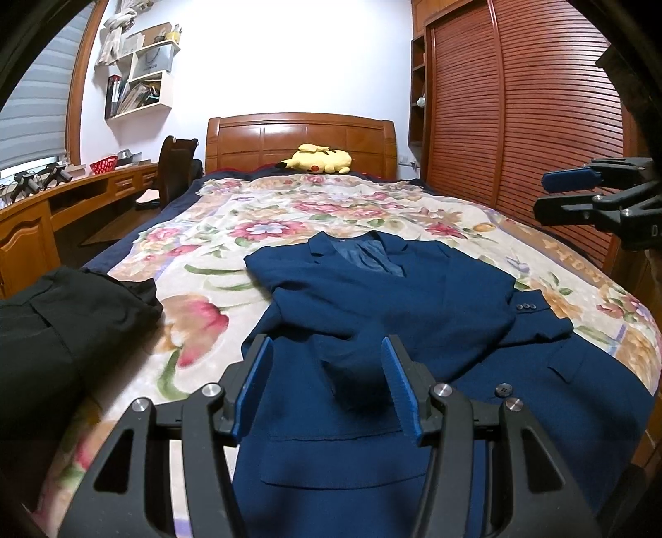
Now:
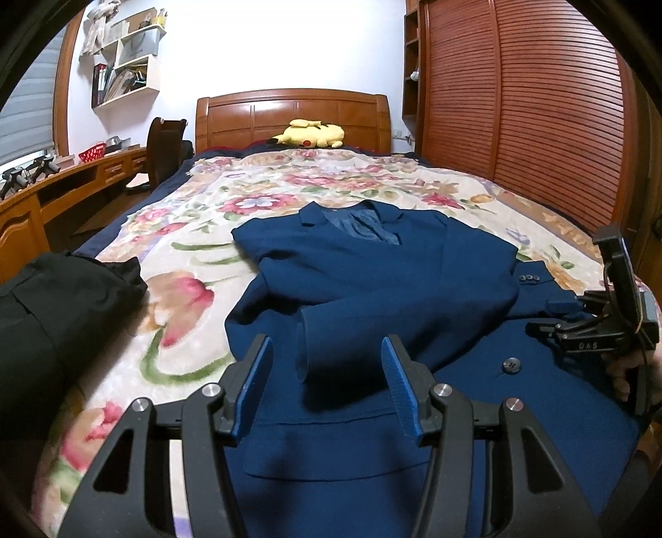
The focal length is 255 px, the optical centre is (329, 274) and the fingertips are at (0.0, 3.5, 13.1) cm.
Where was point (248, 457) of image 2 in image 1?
[263, 467]
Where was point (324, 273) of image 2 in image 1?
[334, 304]
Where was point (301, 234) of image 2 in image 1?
[311, 264]
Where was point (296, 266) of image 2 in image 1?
[307, 296]
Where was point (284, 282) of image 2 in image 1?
[297, 312]
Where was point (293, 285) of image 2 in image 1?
[305, 315]
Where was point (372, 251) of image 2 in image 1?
[378, 282]
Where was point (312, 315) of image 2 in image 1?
[322, 343]
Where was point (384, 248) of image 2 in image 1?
[390, 279]
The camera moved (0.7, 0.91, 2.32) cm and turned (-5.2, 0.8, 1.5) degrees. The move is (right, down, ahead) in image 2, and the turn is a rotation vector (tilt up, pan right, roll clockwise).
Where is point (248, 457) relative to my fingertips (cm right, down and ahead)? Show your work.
Same point in image 1: (263, 467)
Lens distortion: too large to triangulate
Estimated depth: about 11.8 cm
Right of the camera: about -4.9 cm
Down from the camera: about 11.0 cm
From the fingertips = (right, down, depth) - fingertips = (-4.9, 11.0, 11.8) - (0.0, 3.5, 13.1) = (-4.9, 7.5, -1.3) cm
Would the fingertips close on that exact spot? no
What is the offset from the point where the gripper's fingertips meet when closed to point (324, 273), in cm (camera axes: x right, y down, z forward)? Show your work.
Same point in image 1: (334, 304)
Lens distortion: small
With the camera's turn undone = (334, 304) rotated by (5.2, -0.8, -1.5) degrees = (331, 281)
Disparity in y = 281 - 273 = 8 px, too small to triangulate
Estimated depth: about 27.9 cm
Right of the camera = (x - centre x) * depth / focal length = (324 - 329) * 27.9 / 255 = -0.5 cm
Down from the camera = (y - centre y) * depth / focal length = (273 - 274) * 27.9 / 255 = -0.1 cm
From the fingertips = (right, down, depth) - fingertips = (-0.5, -0.1, 27.9) - (0.0, 3.5, 13.1) = (-0.5, -3.6, 14.8) cm
Would the fingertips close on that exact spot? no
